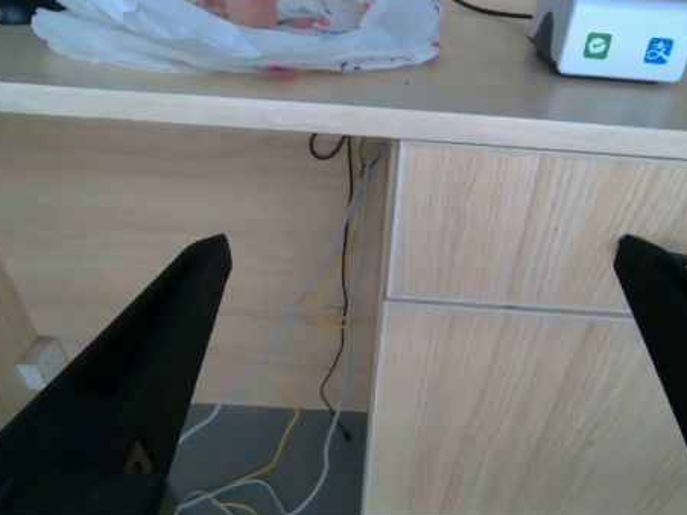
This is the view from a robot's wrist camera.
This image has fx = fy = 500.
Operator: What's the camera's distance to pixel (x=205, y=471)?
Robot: ~46.5 inches.
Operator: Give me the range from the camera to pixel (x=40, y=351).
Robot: ~48.0 inches.
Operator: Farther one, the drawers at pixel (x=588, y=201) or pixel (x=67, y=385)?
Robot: The drawers at pixel (x=588, y=201).
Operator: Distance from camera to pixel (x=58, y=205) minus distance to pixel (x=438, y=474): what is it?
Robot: ~19.5 inches.
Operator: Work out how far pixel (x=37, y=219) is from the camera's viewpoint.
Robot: ~41.3 inches.
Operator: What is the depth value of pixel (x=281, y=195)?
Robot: ~37.1 inches.
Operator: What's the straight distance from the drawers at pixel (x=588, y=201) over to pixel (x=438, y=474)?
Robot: ~13.9 inches.
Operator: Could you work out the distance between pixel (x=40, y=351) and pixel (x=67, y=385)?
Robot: ~52.6 inches.
